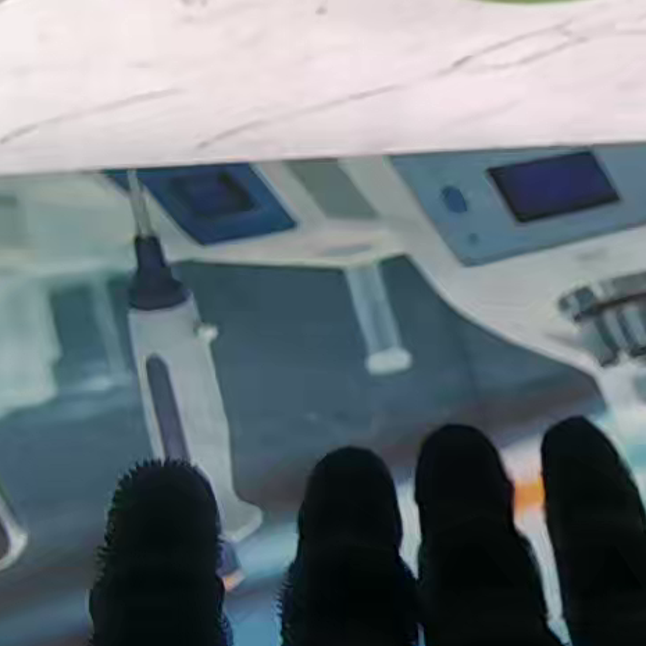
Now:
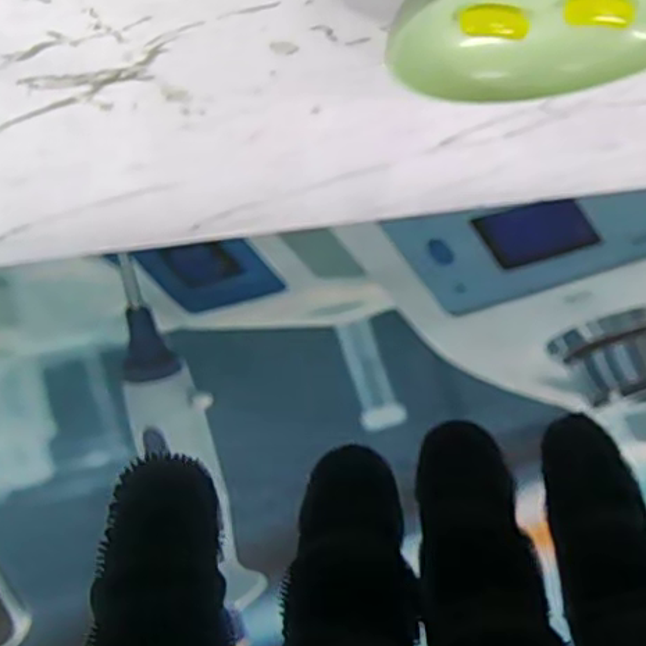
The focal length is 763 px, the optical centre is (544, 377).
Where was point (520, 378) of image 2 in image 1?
[528, 332]
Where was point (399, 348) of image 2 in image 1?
[408, 293]
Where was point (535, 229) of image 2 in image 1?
[552, 183]
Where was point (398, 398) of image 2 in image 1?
[404, 343]
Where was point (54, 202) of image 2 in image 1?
[56, 100]
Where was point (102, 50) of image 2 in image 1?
out of view
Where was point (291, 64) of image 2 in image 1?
out of view
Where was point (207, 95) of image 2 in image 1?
out of view
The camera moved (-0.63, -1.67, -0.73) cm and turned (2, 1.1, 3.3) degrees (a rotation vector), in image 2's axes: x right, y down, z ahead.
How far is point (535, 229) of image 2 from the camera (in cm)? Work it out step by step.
Match in image 1: (552, 183)
Lens distortion: small
With the camera's turn undone = (552, 183) rotated by (-2, -1.1, -3.3) degrees = (527, 211)
Shift in y = 211 − 229 = -18 px
Pixels from centre = 211 − 377 = -166 px
Depth = (focal length × move down − pixels from centre × move ahead) / shift = (763 × (-1.67) − (-166) × (-0.73)) / (-18) = (-1274.21 − 121.18) / (-18) = -1395.39 / (-18) = 77.5 cm
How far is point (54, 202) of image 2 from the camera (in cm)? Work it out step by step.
Match in image 1: (56, 100)
Lens distortion: small
With the camera's turn undone = (56, 100) rotated by (-2, -1.1, -3.3) degrees = (26, 155)
Shift in y = 155 − 202 = -47 px
Pixels from centre = 155 − 377 = -222 px
Depth = (focal length × move down − pixels from centre × move ahead) / shift = (763 × (-1.67) − (-222) × (-0.73)) / (-47) = (-1274.21 − 162.06) / (-47) = -1436.27 / (-47) = 30.6 cm
